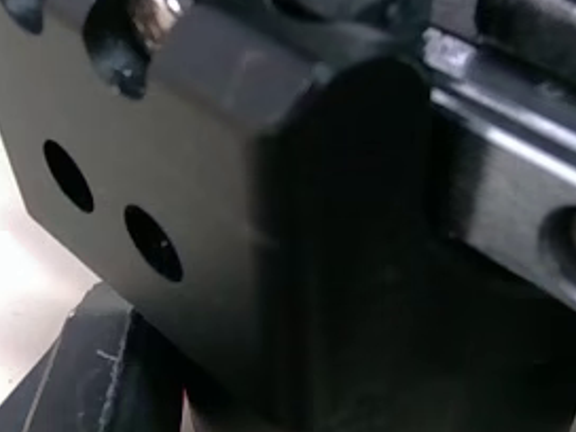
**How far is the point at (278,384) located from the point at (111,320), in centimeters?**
2.0 centimeters

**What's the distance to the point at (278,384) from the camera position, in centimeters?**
5.9 centimeters

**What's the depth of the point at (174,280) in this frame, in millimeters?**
62 millimeters

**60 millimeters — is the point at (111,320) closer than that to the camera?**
No

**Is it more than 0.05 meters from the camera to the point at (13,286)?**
Yes

